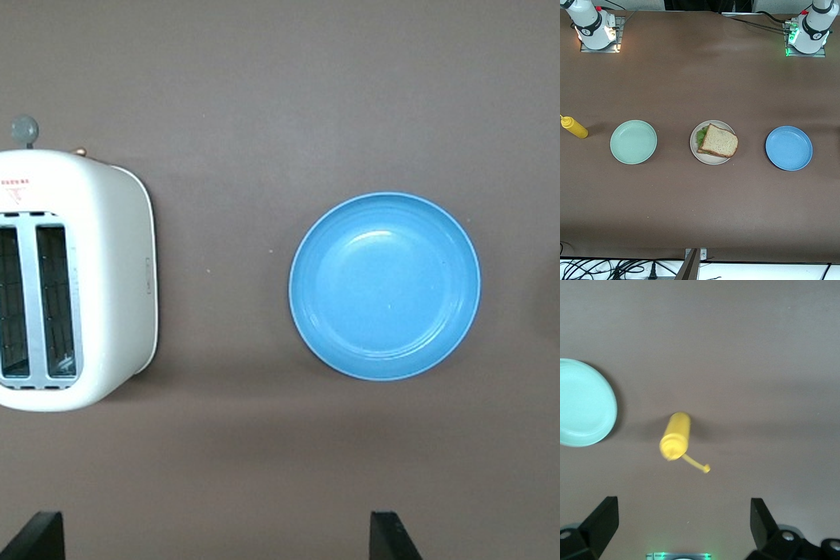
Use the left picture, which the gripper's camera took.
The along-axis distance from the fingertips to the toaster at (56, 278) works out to 29 cm.
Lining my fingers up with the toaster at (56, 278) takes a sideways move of 16 cm left.
